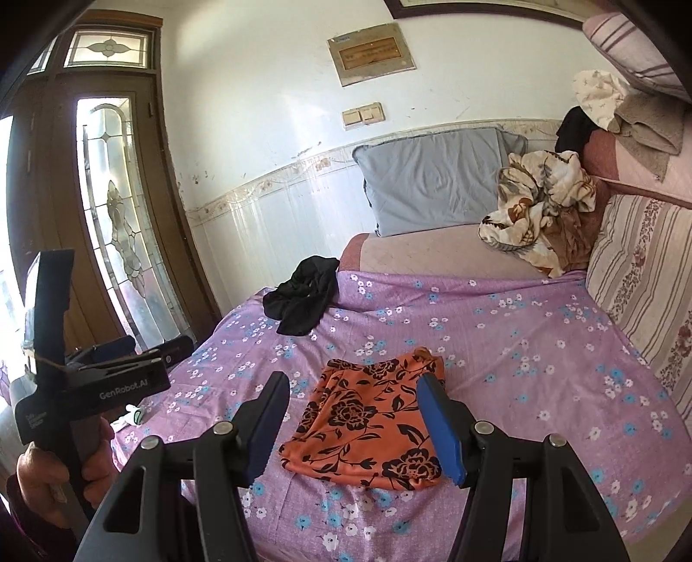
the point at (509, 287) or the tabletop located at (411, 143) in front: not in the image
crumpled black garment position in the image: (303, 298)
